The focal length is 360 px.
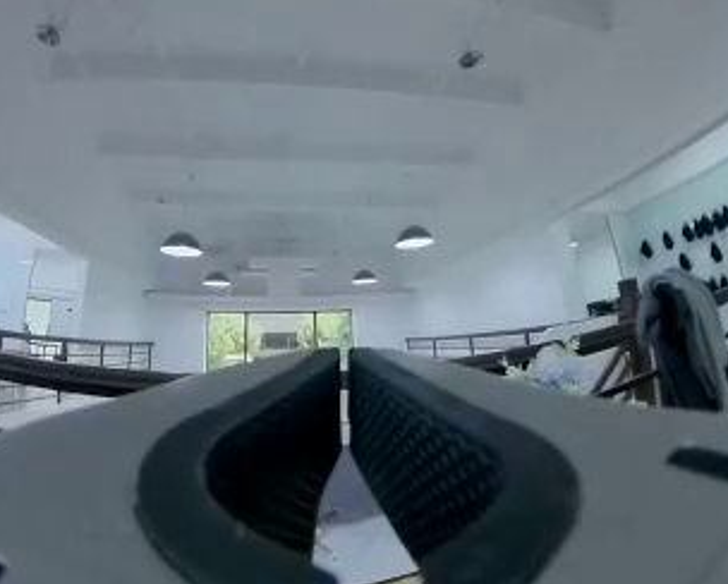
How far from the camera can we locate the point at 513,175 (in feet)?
15.345

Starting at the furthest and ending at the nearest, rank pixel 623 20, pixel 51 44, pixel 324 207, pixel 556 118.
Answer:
pixel 324 207
pixel 556 118
pixel 623 20
pixel 51 44

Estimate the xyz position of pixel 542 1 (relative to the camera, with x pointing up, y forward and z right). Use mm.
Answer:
(2331, 2239, 1627)

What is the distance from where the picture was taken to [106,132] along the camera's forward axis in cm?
338.5

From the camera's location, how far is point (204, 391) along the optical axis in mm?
85

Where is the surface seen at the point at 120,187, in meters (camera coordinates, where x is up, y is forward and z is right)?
(1.278, 4.352, -3.471)

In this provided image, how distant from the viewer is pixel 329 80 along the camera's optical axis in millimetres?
3051

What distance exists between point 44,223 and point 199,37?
305.7cm

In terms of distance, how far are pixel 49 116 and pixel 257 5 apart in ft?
9.507

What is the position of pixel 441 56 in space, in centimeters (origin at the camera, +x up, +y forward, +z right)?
(218.7, 289.8, 80.2)

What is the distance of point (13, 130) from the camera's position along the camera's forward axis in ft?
8.532

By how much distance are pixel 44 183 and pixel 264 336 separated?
163.94 inches

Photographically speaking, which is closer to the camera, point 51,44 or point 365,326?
point 51,44

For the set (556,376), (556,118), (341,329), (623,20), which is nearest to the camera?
(556,376)

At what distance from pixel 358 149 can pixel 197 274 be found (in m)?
3.745

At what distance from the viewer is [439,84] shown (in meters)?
3.294

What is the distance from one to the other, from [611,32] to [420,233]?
3.159 meters

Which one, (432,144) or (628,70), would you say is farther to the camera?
(432,144)

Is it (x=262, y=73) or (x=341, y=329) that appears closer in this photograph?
(x=262, y=73)

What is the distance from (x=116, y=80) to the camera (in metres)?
2.607

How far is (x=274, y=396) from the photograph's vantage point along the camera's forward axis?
0.088 meters

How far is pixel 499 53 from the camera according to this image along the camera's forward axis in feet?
9.512

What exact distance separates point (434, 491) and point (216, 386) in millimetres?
56
